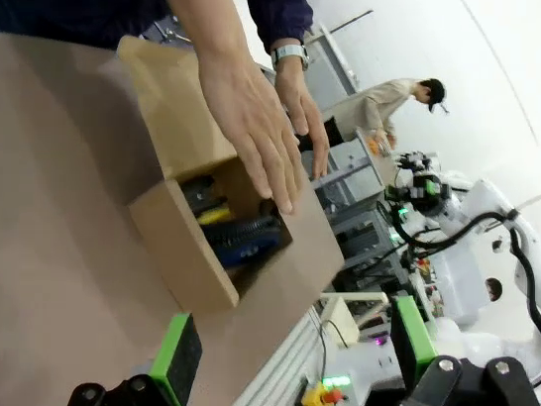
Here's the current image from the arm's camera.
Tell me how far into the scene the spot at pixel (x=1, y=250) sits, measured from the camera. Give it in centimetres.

29 cm.

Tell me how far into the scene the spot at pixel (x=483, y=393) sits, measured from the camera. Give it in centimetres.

8 cm.

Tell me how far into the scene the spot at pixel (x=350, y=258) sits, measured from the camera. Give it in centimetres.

261 cm.

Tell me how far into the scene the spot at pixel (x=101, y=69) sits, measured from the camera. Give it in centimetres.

51 cm.

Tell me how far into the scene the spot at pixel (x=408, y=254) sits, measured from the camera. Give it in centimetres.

248 cm.

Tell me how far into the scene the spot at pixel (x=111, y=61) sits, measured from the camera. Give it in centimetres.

54 cm.

